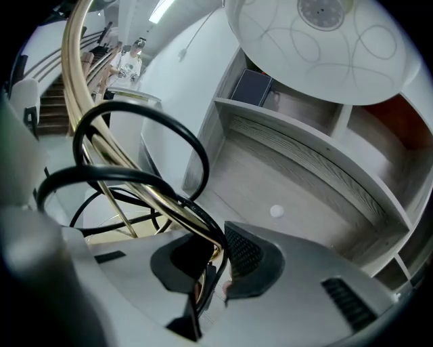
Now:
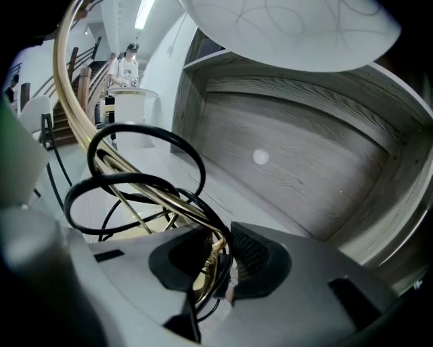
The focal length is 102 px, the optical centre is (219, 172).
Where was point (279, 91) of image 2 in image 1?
[310, 165]
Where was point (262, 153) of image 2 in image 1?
[278, 209]
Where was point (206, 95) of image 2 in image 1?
[228, 132]
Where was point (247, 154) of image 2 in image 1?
[264, 206]
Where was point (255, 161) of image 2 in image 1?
[270, 214]
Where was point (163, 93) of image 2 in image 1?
[167, 100]
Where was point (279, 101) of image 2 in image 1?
[305, 171]
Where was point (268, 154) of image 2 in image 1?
[283, 211]
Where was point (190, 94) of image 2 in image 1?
[214, 130]
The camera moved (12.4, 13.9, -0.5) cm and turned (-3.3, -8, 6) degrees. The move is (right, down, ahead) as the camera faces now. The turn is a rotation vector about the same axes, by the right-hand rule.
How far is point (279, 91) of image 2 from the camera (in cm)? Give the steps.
Match in image 1: (310, 165)
Lens distortion: too large to triangulate
Estimated depth ≈ 19.1 cm
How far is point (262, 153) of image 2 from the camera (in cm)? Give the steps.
Match in image 1: (278, 209)
Lens distortion: too large to triangulate
Estimated depth ≈ 28.6 cm
